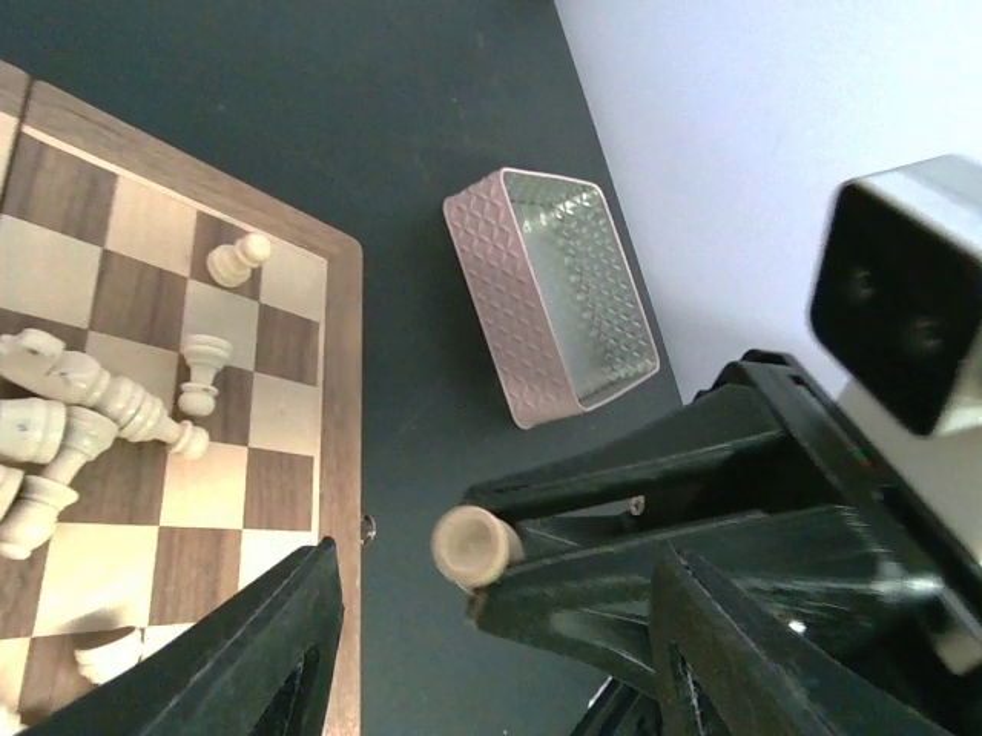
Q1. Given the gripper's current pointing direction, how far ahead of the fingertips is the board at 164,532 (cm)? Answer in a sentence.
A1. Ignoring sideways offset, the board at 164,532 is ahead of the fingertips along the gripper's axis by 8.0 cm.

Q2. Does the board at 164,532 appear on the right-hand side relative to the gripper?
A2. no

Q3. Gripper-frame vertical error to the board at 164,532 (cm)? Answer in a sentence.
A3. In the tool frame, the vertical correction needed to align with the board at 164,532 is 6.1 cm down.

